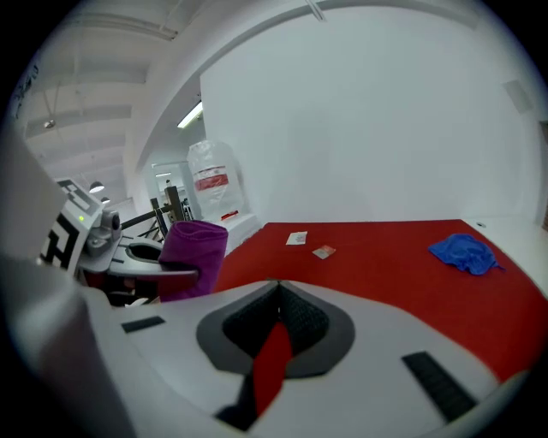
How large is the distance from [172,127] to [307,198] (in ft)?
14.500

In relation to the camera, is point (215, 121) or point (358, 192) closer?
point (358, 192)

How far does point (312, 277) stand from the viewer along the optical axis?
36.6cm

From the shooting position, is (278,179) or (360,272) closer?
(360,272)

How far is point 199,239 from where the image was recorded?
150 mm

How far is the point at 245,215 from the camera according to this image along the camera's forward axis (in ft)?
2.741

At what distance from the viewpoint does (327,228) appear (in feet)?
2.090

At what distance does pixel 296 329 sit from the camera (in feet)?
0.250

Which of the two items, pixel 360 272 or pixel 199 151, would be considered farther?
pixel 199 151

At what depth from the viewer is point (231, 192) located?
0.711 m

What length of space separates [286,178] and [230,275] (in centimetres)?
57.3

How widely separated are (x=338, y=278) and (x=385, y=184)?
1.689 feet

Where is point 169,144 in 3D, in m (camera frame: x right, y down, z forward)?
(-3.244, -2.219, 2.952)

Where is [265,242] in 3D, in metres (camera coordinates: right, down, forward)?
(-0.050, 0.126, 0.632)

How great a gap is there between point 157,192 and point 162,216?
2.427 metres

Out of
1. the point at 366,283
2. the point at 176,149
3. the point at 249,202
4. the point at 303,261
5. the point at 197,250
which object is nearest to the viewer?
the point at 197,250

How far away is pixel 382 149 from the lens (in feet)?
1.514

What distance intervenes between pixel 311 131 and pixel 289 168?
23.1 centimetres

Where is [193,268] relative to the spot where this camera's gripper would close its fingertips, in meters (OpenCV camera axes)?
(-0.097, 0.012, 0.036)

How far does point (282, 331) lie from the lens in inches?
8.78

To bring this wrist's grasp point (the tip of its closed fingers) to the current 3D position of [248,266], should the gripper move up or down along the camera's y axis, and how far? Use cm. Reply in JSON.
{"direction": "down", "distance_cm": 13.7}

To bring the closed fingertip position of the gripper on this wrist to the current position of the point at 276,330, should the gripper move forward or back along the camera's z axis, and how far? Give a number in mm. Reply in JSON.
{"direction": "forward", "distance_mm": 119}

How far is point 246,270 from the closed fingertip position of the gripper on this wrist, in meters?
0.387

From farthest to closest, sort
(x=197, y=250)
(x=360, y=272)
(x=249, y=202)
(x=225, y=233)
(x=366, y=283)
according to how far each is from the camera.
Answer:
1. (x=249, y=202)
2. (x=360, y=272)
3. (x=366, y=283)
4. (x=225, y=233)
5. (x=197, y=250)

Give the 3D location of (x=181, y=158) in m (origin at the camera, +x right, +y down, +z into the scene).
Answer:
(-3.156, -1.947, 3.526)

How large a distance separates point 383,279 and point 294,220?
57.0 centimetres

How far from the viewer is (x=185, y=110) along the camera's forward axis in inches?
88.18
